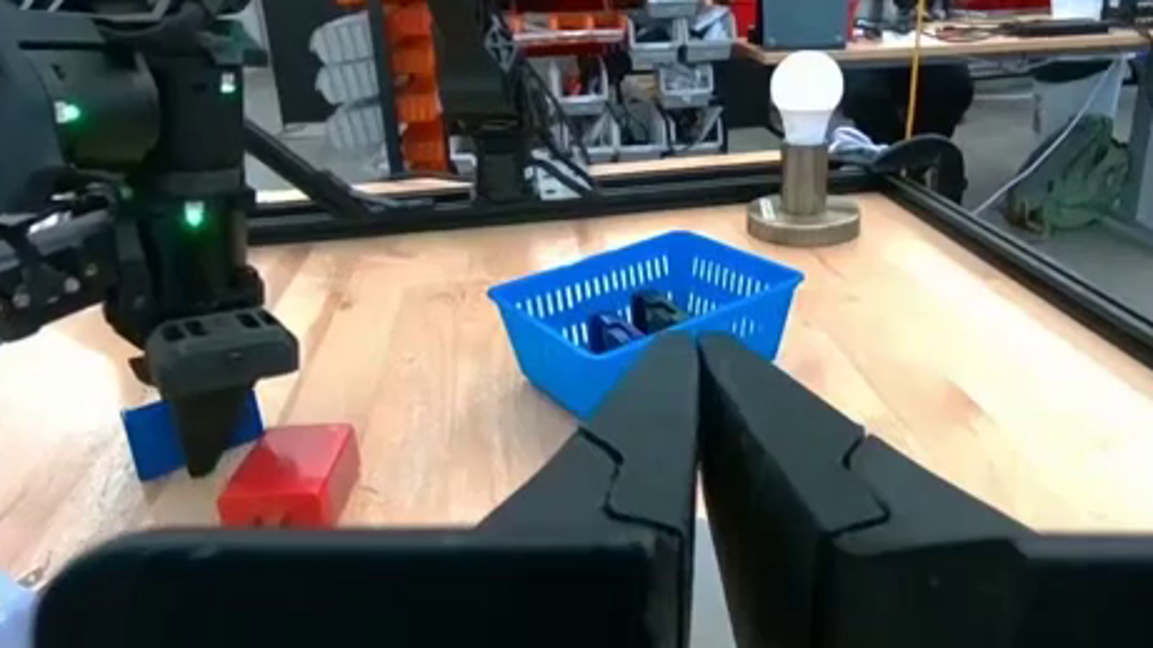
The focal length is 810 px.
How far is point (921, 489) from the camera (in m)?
0.063
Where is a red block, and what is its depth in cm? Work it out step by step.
Location: (293, 481)
Edge pixels: (233, 476), (356, 476)
Size in pixels = 356 - 233 = 123 px
True size ≈ 5.3 cm
Distance = focal length · true size / size in pixels = 810 · 5.3 / 123 = 34.9 cm
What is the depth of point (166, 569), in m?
0.034
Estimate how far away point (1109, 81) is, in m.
2.645
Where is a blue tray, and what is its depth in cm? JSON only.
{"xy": [726, 273], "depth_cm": 51.3}
